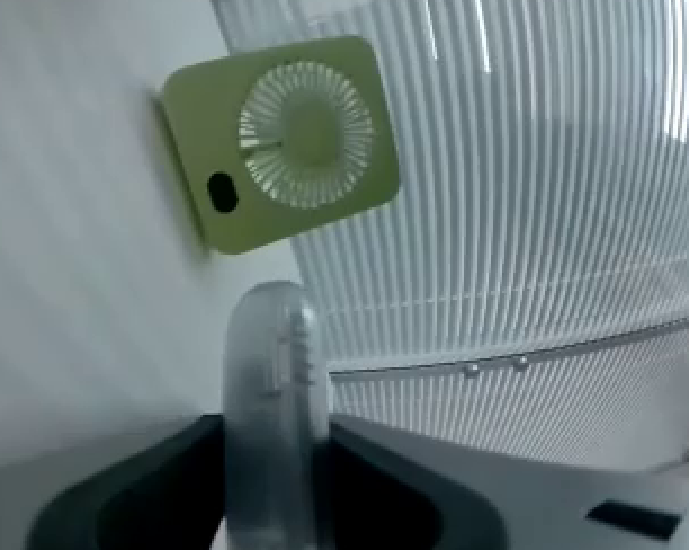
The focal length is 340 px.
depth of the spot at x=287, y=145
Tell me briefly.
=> About 22 cm from the camera.
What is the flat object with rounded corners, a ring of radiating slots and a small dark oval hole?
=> It looks like a small green portable fan or a similar device with a round slotted grille.
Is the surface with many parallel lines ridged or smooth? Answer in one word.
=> Ridged
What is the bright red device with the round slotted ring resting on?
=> The device is green, not red; it rests on a pale surface and a ridged one.
